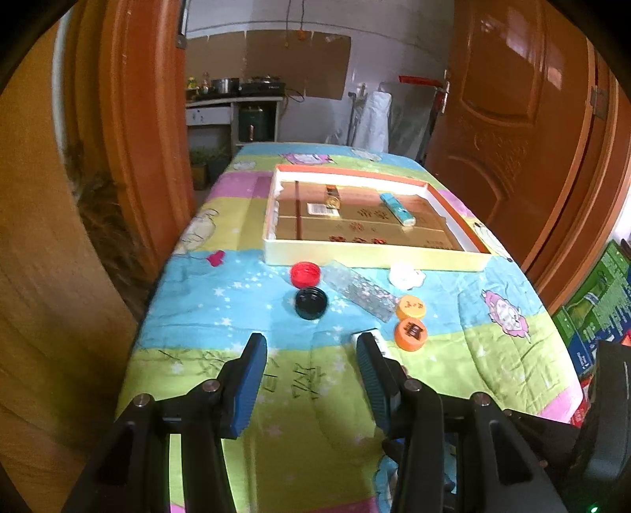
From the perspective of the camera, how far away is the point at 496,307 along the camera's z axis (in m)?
0.241

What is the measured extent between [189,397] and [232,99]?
1.771 metres

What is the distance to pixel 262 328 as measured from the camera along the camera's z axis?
0.645 feet

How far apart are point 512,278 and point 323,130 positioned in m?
2.057

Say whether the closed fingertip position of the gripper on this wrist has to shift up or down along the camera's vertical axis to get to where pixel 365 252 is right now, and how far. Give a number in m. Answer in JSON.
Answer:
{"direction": "up", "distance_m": 0.059}

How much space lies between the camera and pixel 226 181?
39.1cm

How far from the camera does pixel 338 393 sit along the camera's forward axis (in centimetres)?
16.4

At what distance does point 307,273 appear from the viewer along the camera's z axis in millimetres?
237

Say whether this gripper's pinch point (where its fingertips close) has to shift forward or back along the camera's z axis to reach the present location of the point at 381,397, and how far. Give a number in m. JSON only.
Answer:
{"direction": "back", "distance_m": 0.054}

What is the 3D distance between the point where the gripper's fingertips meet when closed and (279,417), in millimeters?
69

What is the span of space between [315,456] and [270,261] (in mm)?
186

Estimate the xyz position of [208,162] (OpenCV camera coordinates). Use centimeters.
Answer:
(-82.6, -89.3, 164.0)

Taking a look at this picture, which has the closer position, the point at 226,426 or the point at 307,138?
the point at 226,426

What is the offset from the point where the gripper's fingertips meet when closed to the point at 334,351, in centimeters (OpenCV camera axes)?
(1.8, 2.7, 6.0)

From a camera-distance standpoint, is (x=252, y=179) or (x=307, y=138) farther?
(x=307, y=138)

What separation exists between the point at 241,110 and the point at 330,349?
1.821 metres

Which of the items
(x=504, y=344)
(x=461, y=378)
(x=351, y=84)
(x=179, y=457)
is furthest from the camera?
(x=351, y=84)

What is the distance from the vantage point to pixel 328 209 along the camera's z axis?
33.7cm

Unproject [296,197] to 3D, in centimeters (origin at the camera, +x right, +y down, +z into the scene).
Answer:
(-2.5, -12.0, 35.8)

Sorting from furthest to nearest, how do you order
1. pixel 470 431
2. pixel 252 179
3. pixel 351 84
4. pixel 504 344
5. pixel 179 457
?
pixel 351 84
pixel 252 179
pixel 504 344
pixel 179 457
pixel 470 431

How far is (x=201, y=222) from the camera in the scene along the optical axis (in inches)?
11.53

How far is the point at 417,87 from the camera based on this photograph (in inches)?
50.04

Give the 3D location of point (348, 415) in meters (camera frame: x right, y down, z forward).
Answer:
(0.025, 0.100, 0.152)

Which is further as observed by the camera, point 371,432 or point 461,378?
point 461,378

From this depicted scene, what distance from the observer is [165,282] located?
0.715ft

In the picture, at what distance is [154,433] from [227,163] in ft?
6.403

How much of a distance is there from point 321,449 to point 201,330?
0.133 meters
